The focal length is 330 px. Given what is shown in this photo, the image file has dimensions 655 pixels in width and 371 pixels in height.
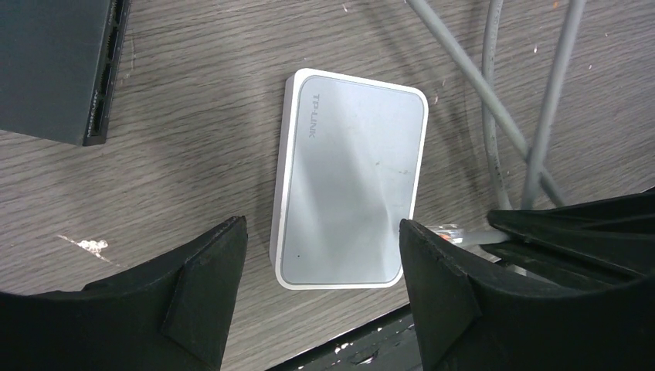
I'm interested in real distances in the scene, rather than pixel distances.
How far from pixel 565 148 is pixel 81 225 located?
0.949 ft

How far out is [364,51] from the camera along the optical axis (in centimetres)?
17.5

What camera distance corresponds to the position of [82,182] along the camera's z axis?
0.146m

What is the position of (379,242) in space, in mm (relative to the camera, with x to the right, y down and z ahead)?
(27, 28, 170)

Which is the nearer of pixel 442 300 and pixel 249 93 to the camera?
pixel 442 300

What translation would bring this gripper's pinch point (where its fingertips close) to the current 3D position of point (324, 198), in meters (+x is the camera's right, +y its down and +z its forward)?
(0.001, -0.013, 0.008)

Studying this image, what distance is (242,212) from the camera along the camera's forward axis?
16.9cm

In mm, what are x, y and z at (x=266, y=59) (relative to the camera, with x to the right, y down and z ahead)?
(-29, -62, 161)

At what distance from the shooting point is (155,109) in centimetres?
15.0

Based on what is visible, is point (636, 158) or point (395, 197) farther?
point (636, 158)

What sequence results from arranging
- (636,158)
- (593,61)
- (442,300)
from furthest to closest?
1. (636,158)
2. (593,61)
3. (442,300)

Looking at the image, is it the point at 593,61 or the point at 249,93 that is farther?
the point at 593,61

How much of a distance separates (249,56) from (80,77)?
69 millimetres

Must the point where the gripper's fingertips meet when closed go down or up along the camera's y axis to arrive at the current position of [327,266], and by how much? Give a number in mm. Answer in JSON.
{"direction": "down", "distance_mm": 21}

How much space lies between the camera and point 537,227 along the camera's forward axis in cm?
15.1

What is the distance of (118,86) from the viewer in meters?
0.144

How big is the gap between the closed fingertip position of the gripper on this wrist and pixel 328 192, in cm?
1.8

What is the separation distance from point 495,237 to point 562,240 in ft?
0.097

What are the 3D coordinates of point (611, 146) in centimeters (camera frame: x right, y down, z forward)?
(20.7, -3.0, 24.0)

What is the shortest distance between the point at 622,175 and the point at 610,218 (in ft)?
0.432

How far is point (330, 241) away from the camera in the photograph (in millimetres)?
162

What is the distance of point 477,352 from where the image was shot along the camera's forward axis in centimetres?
7.3

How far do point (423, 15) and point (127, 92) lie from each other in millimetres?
153

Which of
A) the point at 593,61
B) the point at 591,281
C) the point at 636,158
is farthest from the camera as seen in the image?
the point at 636,158

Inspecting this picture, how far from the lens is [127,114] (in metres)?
0.147

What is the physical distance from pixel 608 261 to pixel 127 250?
8.09 inches

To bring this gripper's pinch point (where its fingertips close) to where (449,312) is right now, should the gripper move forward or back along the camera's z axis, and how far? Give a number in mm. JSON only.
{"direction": "back", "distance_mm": 60}
